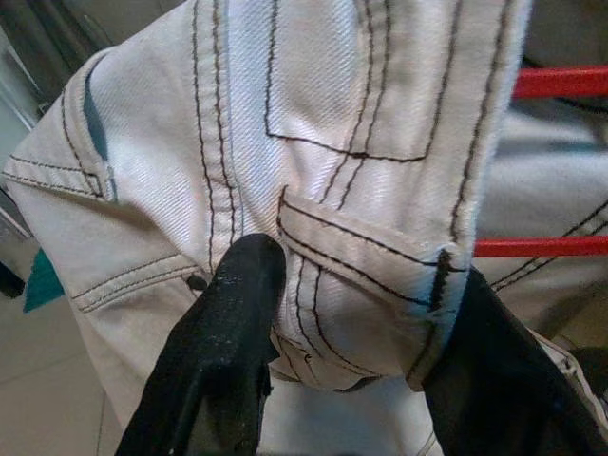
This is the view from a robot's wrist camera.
<question>I want to know how far the surface at (206, 39) is from the camera. Use a full sentence.</question>
<answer>Along the camera's viewing axis, the surface at (206, 39) is 8.9 centimetres out.</answer>
<question>How far is the surface at (124, 244) away from the surface at (166, 45)? Use a full sentence.</question>
<answer>A string stretched from the surface at (124, 244) to the surface at (166, 45) would measure 6.6 centimetres.</answer>
<question>depth from camera for the surface at (413, 323)
Use a full sentence.</question>
<answer>The distance between the camera and the surface at (413, 323) comes out to 6.9 centimetres.</answer>
